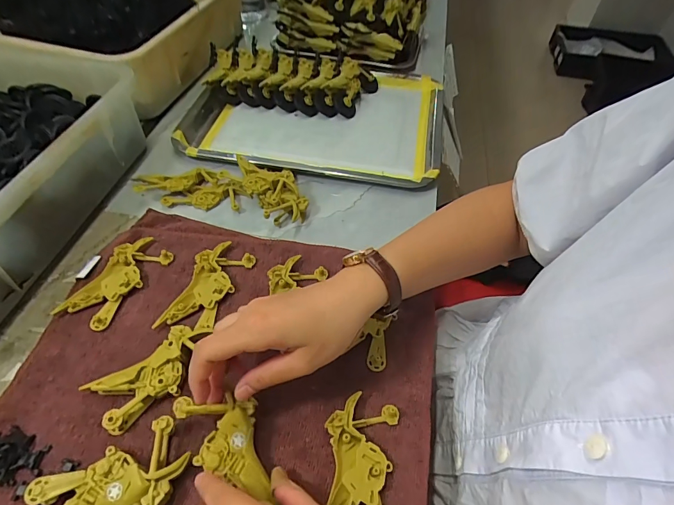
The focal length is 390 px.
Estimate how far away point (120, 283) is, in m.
0.374
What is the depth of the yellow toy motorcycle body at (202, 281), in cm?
37.3
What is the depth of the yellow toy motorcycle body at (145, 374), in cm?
31.4
